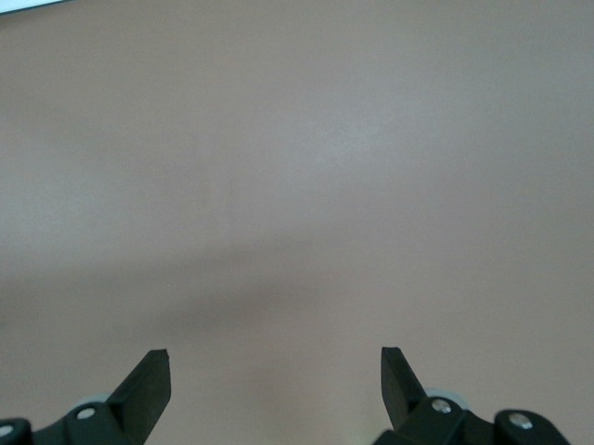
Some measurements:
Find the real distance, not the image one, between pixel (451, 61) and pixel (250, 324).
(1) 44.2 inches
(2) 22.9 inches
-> 2
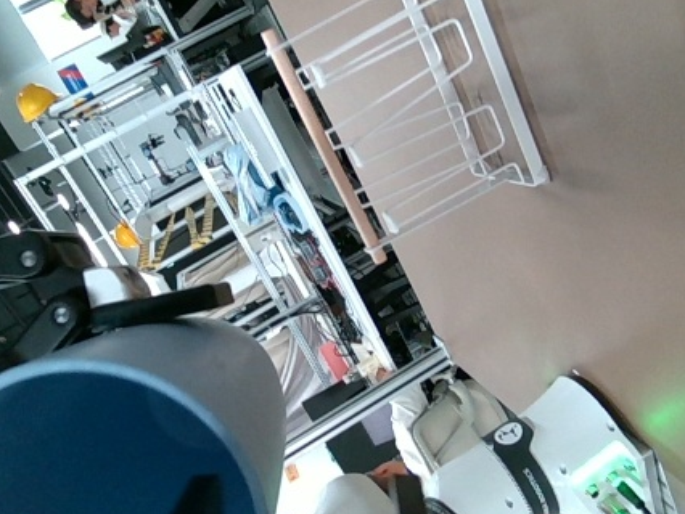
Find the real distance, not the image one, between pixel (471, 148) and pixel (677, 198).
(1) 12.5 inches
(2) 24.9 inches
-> 1
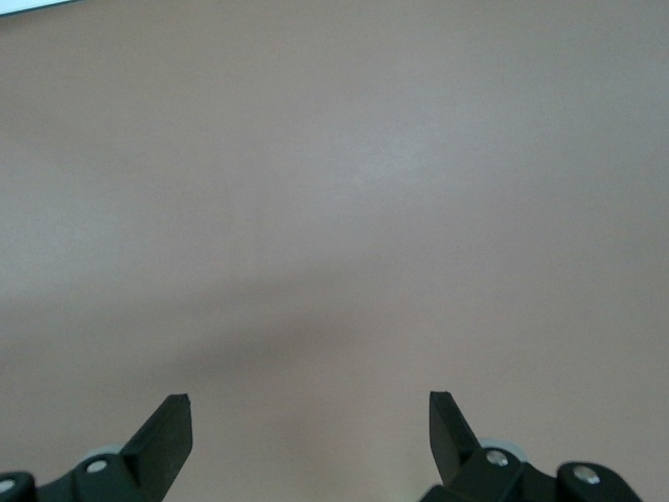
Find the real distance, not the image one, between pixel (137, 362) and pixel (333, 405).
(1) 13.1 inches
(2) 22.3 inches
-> 1
